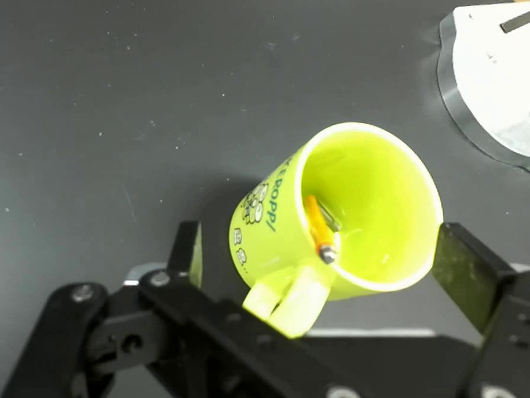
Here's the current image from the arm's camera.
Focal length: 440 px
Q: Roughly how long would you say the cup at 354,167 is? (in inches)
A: approx. 4.8 in
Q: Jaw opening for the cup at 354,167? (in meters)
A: approx. 0.073 m
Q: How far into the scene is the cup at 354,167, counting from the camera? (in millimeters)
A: approx. 251 mm
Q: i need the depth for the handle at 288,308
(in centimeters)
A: approx. 19.5 cm
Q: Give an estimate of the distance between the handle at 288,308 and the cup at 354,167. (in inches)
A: approx. 3.8 in
